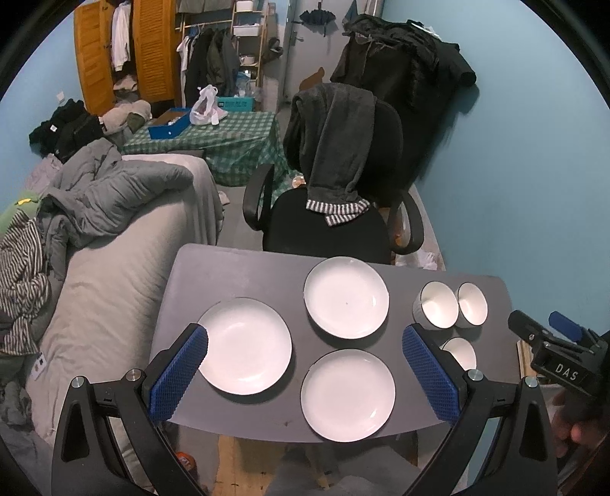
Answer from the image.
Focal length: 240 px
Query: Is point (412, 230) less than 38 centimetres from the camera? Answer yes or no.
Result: No.
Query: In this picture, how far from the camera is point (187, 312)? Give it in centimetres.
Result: ~40.4 centimetres.
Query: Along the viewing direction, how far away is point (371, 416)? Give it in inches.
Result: ~13.5 inches.
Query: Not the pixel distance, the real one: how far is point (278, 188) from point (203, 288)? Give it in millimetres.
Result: ~1242 millimetres.
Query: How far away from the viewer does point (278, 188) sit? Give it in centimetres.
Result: ~155.8 centimetres.
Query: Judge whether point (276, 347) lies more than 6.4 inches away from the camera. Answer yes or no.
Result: Yes.
